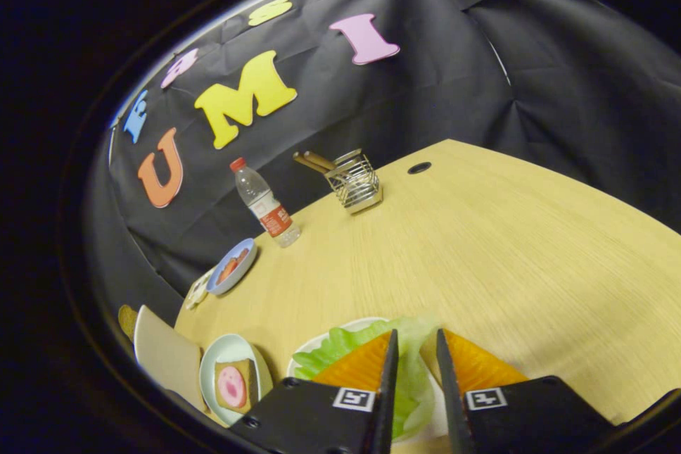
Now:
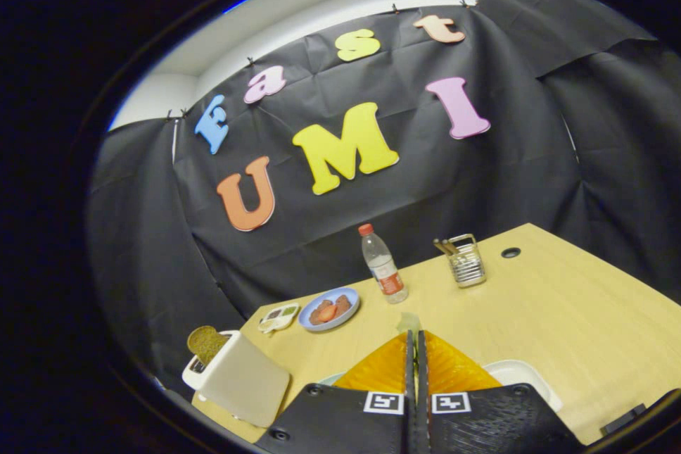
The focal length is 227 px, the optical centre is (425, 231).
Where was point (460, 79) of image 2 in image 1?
[369, 15]
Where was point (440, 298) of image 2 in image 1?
[332, 231]
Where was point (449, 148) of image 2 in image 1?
[352, 75]
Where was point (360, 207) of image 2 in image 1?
[260, 151]
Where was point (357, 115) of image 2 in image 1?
[254, 64]
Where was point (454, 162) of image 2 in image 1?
[358, 87]
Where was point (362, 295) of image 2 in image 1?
[260, 244]
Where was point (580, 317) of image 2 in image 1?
[508, 239]
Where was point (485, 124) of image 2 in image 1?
[394, 49]
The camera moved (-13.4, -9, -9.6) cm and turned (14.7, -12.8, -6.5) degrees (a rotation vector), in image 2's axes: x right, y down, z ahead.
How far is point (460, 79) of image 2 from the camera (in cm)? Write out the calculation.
Match in image 1: (369, 15)
Lens distortion: too large to triangulate
Depth ≈ 70.3 cm
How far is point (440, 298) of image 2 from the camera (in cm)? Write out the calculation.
Match in image 1: (332, 231)
Lens distortion: too large to triangulate
Depth ≈ 51.4 cm
